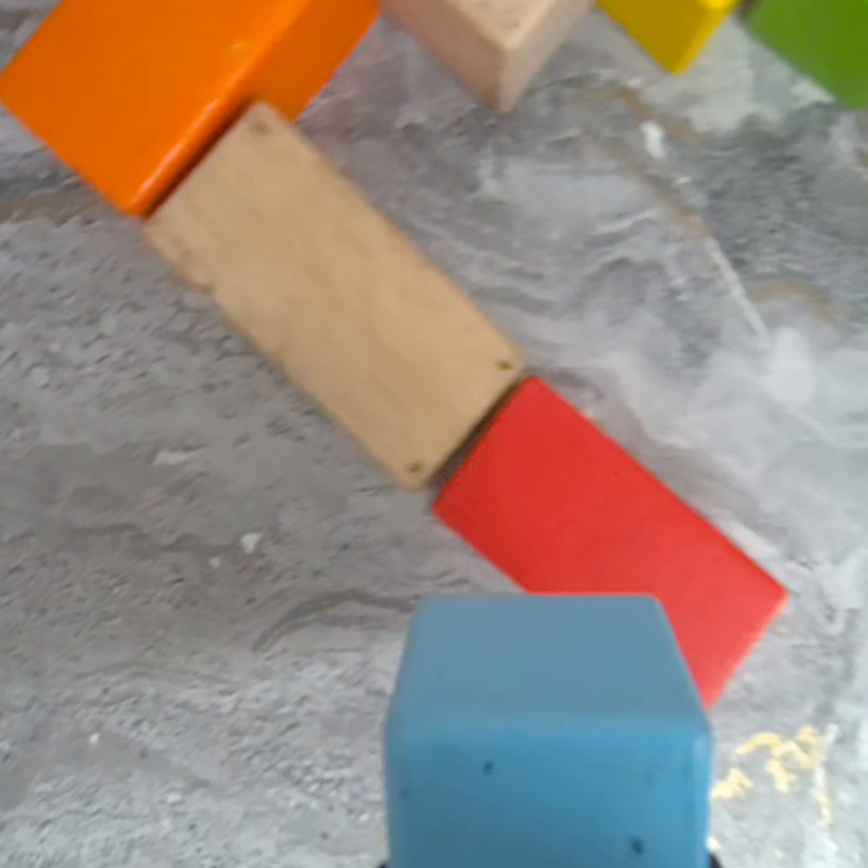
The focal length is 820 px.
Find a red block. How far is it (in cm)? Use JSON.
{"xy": [554, 502], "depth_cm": 13.7}
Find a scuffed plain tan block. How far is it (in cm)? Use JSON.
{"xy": [268, 233], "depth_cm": 13.2}
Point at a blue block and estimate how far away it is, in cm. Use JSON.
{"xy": [545, 716], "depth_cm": 7.1}
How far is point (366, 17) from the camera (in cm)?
15.4
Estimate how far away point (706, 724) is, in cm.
7.2
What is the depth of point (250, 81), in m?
0.133
